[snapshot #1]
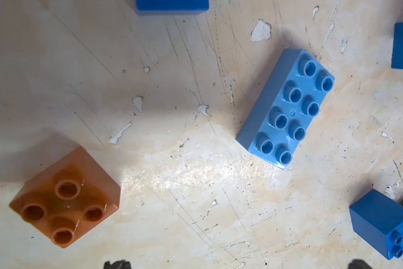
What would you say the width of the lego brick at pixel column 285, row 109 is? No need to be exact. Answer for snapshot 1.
4 centimetres.
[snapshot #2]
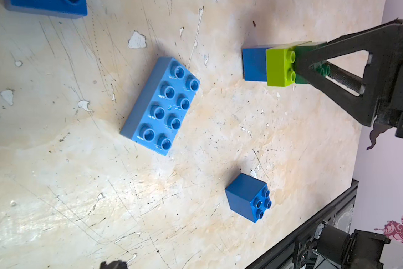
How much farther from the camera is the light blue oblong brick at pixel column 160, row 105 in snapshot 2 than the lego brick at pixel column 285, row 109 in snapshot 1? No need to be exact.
3 centimetres.
